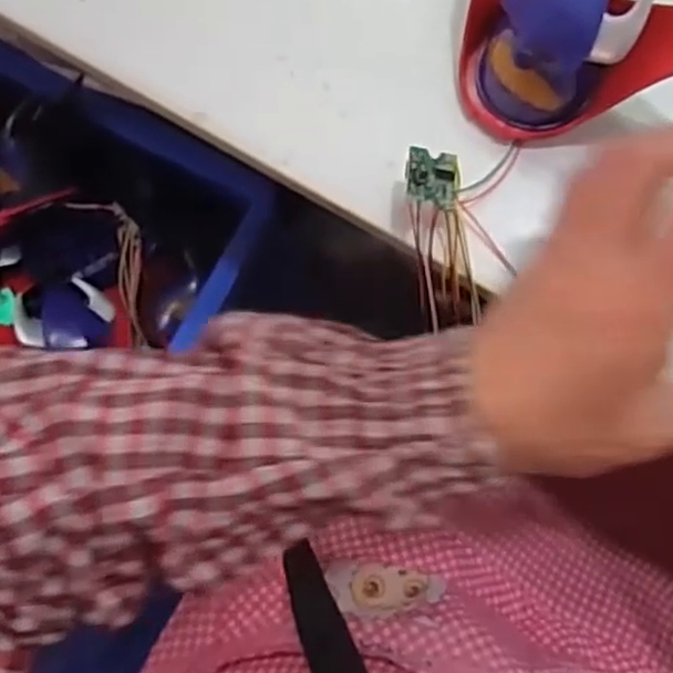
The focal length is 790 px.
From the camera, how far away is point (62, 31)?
0.38 meters

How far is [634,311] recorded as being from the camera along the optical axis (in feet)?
0.79

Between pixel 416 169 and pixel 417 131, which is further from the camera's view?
pixel 417 131

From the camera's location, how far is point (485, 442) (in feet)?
0.86

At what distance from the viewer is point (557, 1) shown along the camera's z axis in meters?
0.30

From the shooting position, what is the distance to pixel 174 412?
27.7cm

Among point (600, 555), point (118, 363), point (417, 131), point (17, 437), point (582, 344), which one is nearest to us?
point (582, 344)

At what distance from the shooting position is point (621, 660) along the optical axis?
49.2cm

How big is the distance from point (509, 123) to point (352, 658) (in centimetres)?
26.1

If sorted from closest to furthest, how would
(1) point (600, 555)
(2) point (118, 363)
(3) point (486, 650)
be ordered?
(2) point (118, 363), (3) point (486, 650), (1) point (600, 555)

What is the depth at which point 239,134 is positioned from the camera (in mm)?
366

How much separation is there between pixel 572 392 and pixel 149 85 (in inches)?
9.66

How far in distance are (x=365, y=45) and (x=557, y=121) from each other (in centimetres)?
10.0

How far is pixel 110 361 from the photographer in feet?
0.99

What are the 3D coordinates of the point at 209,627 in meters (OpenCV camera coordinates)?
(-0.070, 0.162, 0.472)

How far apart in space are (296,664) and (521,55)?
0.31 metres

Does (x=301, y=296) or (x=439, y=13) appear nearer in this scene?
(x=439, y=13)

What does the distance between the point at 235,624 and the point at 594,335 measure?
30.7 centimetres

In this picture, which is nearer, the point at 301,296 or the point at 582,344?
the point at 582,344

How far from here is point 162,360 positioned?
0.30 m

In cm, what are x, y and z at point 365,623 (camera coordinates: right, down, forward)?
(1.6, 14.5, 42.2)

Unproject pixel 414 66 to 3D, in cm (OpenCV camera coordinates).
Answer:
(3.8, -13.0, 36.6)

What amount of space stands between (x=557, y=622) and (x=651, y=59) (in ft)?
1.15
